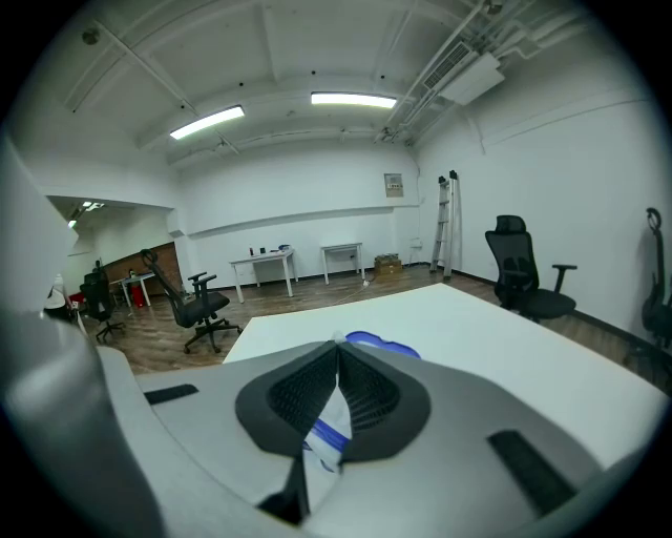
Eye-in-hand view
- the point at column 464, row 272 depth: 242.0 cm
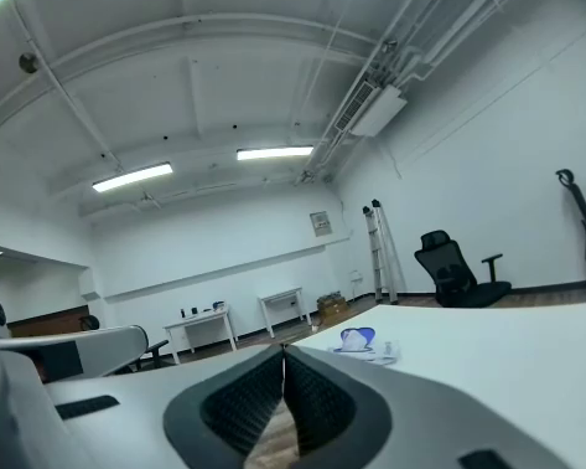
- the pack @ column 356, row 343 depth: 43.5 cm
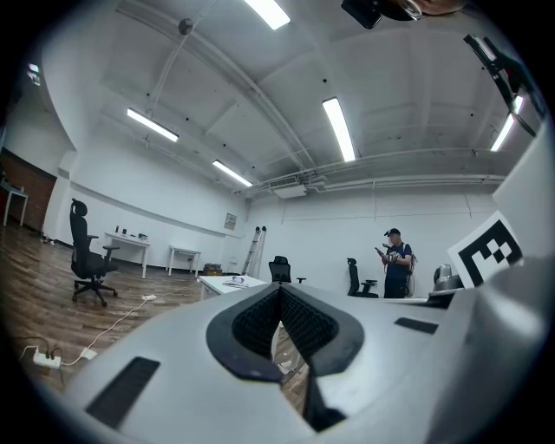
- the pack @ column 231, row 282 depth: 101.9 cm
